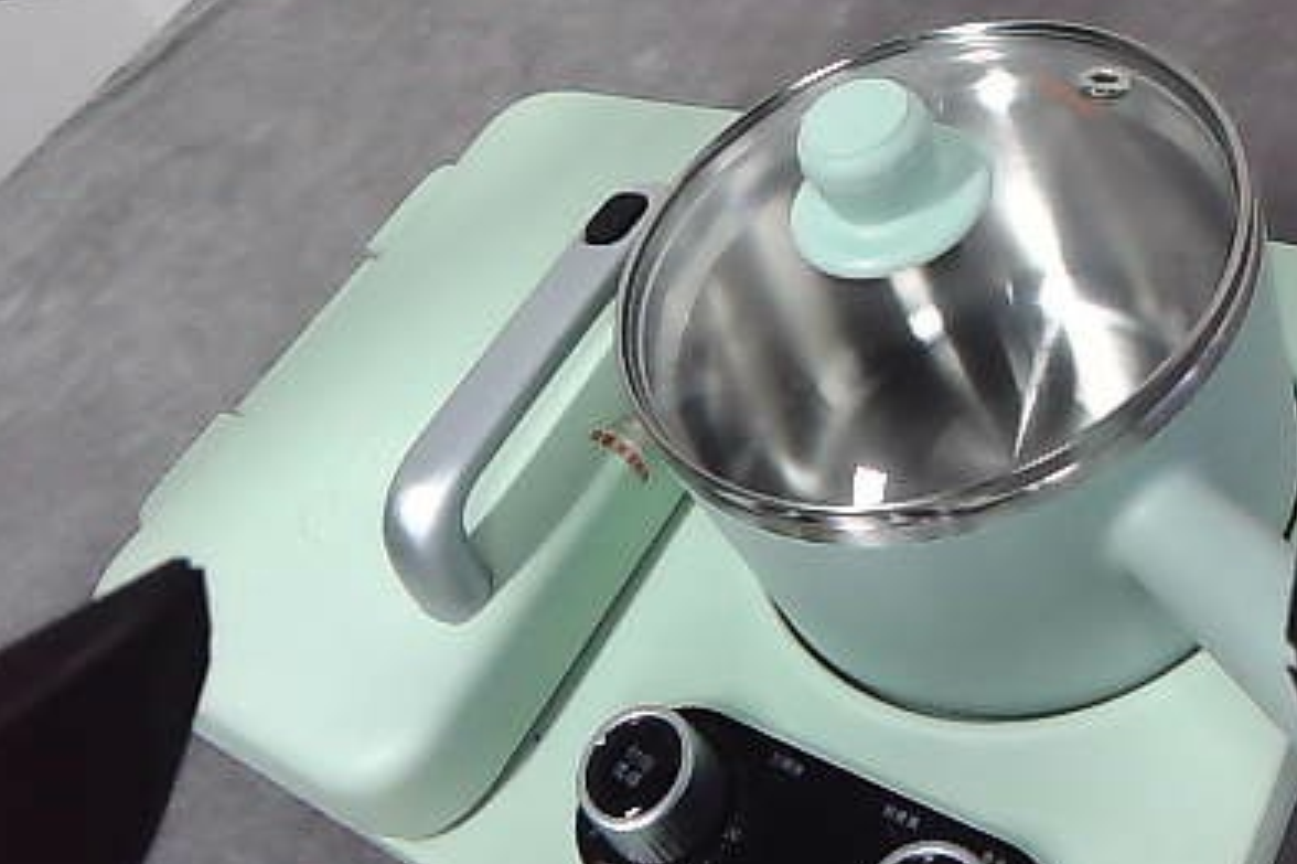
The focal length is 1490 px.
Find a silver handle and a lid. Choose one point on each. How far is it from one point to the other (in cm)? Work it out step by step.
Silver handle: pixel (431, 551), depth ≈ 39.7 cm
Lid: pixel (954, 269), depth ≈ 34.5 cm
Gap in the image plane ≈ 15.2 cm
Depth gap = 39.7 - 34.5 = 5.2 cm
Total distance = √(gap in the image plane² + depth gap²) = √(15.2² + 5.2²) = 16.1 cm
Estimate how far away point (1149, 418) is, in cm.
30.6
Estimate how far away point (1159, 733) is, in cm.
34.8
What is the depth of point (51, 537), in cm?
65.1
